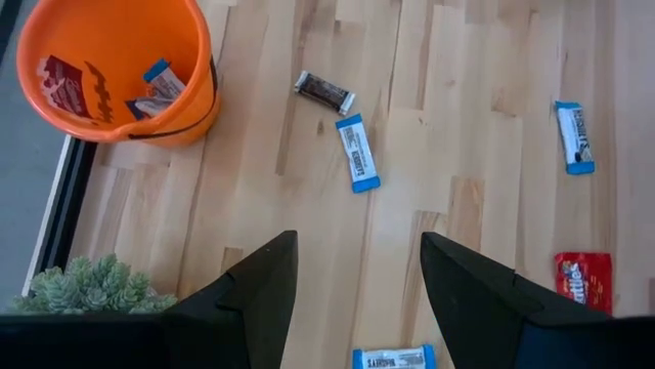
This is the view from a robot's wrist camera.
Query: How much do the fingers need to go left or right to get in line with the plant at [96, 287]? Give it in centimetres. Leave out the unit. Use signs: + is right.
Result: -23
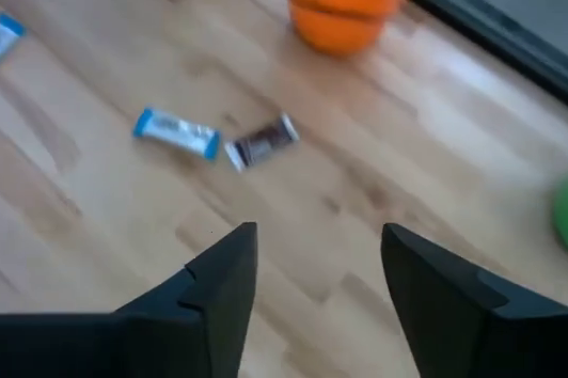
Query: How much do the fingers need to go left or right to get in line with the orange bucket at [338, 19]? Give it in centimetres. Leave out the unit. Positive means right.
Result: +3
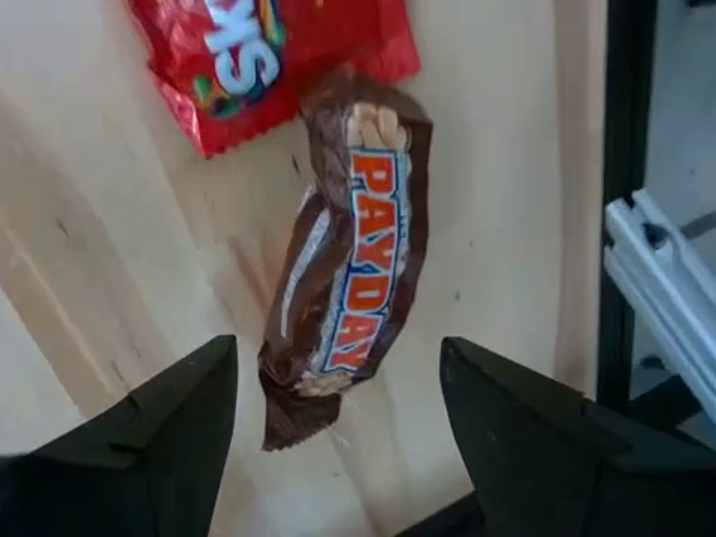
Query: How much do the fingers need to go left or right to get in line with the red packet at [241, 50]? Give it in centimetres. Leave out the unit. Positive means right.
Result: -2
